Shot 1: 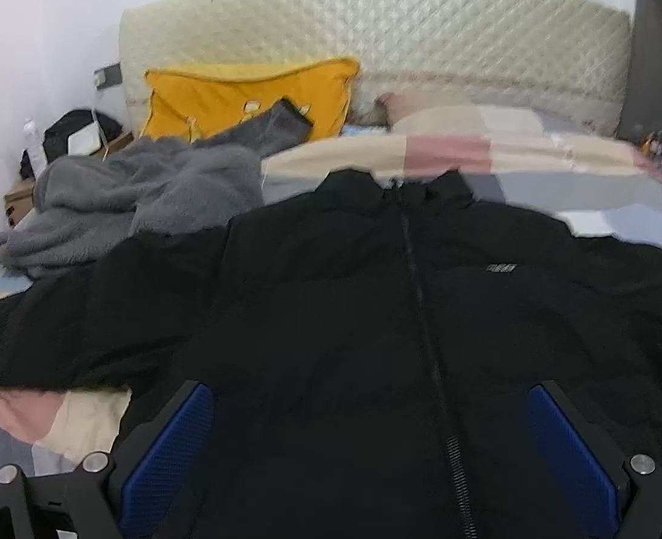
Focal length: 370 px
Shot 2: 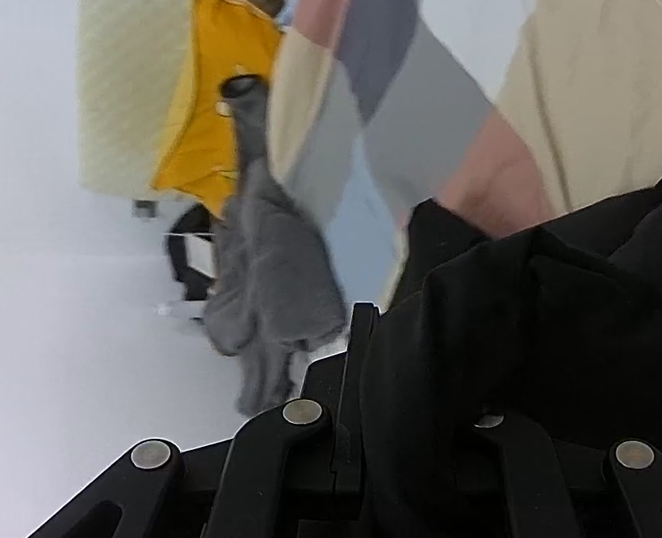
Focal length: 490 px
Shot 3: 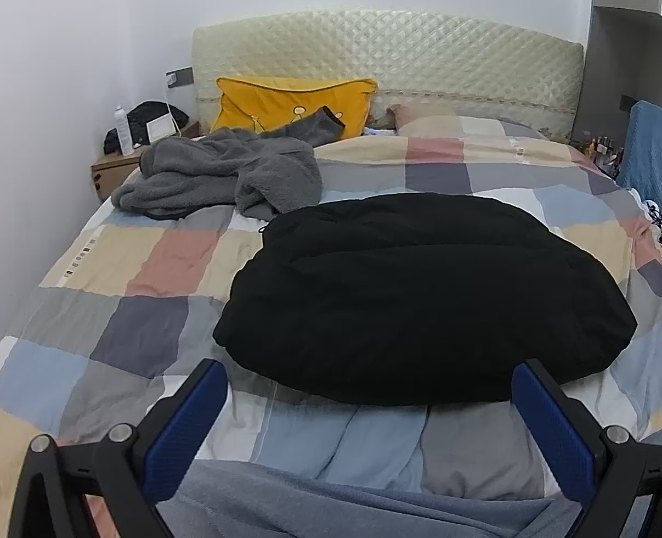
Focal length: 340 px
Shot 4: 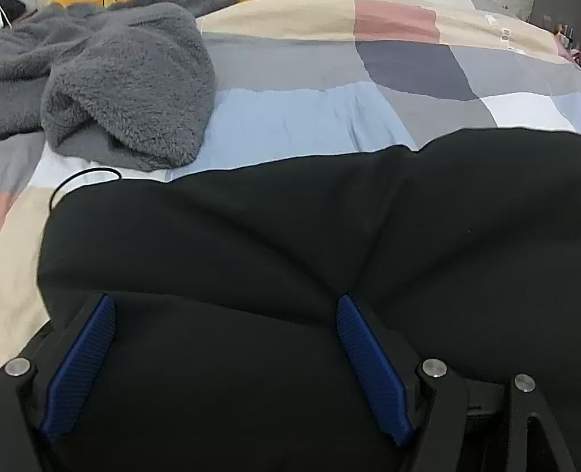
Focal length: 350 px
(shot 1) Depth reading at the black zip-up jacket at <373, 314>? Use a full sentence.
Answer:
The black zip-up jacket at <373, 314> is at a depth of 34.7 centimeters.
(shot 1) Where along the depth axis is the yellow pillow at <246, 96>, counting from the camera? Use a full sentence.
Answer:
The distance between the lens and the yellow pillow at <246, 96> is 92.3 centimeters.
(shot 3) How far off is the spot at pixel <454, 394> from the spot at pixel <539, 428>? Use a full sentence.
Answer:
Measured point to point, the spot at pixel <539, 428> and the spot at pixel <454, 394> are 29.1 centimeters apart.
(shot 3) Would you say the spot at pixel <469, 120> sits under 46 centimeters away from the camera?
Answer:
no
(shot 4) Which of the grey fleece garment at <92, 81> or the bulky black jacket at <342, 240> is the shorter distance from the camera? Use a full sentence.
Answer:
Of the bulky black jacket at <342, 240> and the grey fleece garment at <92, 81>, the one nearer the lens is the bulky black jacket.
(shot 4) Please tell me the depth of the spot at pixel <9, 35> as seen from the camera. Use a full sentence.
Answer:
The spot at pixel <9, 35> lies at roughly 37.6 centimeters from the camera.
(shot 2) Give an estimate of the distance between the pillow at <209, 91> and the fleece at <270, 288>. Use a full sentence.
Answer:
The distance of the pillow at <209, 91> from the fleece at <270, 288> is about 57.6 centimeters.
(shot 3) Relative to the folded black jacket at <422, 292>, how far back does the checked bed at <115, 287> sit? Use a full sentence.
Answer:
The checked bed at <115, 287> sits deeper in the scene than the folded black jacket at <422, 292>, by 25.0 centimeters.
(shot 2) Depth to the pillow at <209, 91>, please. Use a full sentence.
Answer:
The camera depth at the pillow at <209, 91> is 108.6 centimeters.
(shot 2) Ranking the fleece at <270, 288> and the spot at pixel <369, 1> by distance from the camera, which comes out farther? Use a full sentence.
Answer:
Measured from the camera, the farther of the fleece at <270, 288> and the spot at pixel <369, 1> is the fleece at <270, 288>.
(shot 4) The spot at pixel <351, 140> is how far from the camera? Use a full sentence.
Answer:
The distance between the lens and the spot at pixel <351, 140> is 35.4 centimeters.
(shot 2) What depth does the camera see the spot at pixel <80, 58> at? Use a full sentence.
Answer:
The camera depth at the spot at pixel <80, 58> is 107.4 centimeters.
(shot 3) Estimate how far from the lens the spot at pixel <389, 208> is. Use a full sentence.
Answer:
The camera sees the spot at pixel <389, 208> at a depth of 47.8 centimeters.
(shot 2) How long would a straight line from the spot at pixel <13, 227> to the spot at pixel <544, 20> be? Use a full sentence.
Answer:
The distance of the spot at pixel <13, 227> from the spot at pixel <544, 20> is about 194.6 centimeters.
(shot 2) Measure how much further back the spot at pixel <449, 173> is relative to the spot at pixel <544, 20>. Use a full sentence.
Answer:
Subtracting the depth of the spot at pixel <544, 20> from that of the spot at pixel <449, 173> gives 14.4 centimeters.
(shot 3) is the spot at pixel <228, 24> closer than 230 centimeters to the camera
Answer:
yes
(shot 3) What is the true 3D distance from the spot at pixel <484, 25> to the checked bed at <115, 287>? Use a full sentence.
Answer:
The real-world distance between the spot at pixel <484, 25> and the checked bed at <115, 287> is approximately 152.5 centimeters.
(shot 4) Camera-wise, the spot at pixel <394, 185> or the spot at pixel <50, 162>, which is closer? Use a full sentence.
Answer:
Between the spot at pixel <50, 162> and the spot at pixel <394, 185>, the nearer to the camera turns out to be the spot at pixel <394, 185>.
